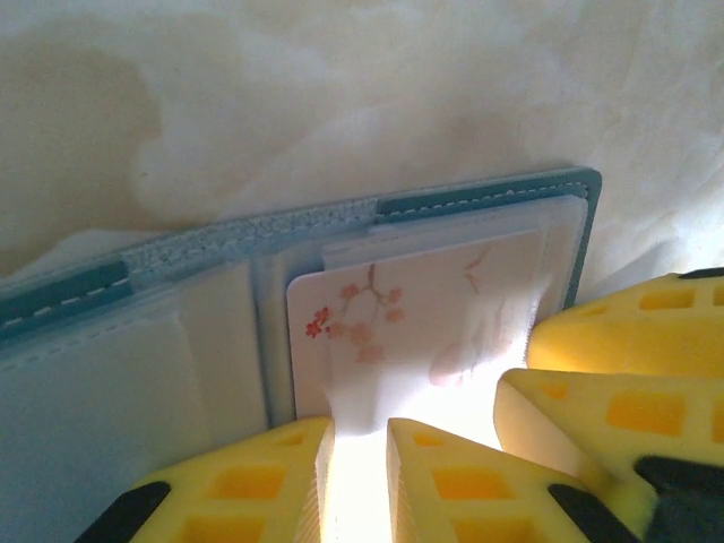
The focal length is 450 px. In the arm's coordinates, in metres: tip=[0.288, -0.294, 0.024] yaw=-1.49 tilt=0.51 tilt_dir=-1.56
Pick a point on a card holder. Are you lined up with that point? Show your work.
Card holder: at (481, 203)
Going straight down, the gripper lands at: (354, 432)
Error right in the picture ≈ 0.032 m
Error up in the picture ≈ 0.045 m
Picture right, in the arm's axes = (cos(yaw), sin(yaw)) = (cos(-1.49), sin(-1.49)) = (0.081, -0.997)
Picture up, in the arm's axes = (-sin(yaw), cos(yaw)) = (0.997, 0.081)
Move = error right · picture right + error up · picture up = 0.032 · (0.081, -0.997) + 0.045 · (0.997, 0.081) = (0.047, -0.028) m
New position = tip + move = (0.288, -0.294) + (0.047, -0.028) = (0.335, -0.322) m
Distance to move = √(0.047² + (-0.028)²) = 0.055 m
Lined up (within 0.02 m)? 0.055 ≥ 0.02, so no
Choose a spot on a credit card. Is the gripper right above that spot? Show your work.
Credit card: at (419, 311)
Going straight down, the gripper lands at: (354, 432)
Error right in the picture ≈ 0.014 m
Error up in the picture ≈ 0.026 m
Picture right, in the arm's axes = (cos(yaw), sin(yaw)) = (cos(-1.49), sin(-1.49)) = (0.081, -0.997)
Picture up, in the arm's axes = (-sin(yaw), cos(yaw)) = (0.997, 0.081)
Move = error right · picture right + error up · picture up = 0.014 · (0.081, -0.997) + 0.026 · (0.997, 0.081) = (0.027, -0.012) m
New position = tip + move = (0.288, -0.294) + (0.027, -0.012) = (0.315, -0.306) m
Distance to move = √(0.027² + (-0.012)²) = 0.030 m
Lined up (within 0.02 m)? 0.030 ≥ 0.02, so no
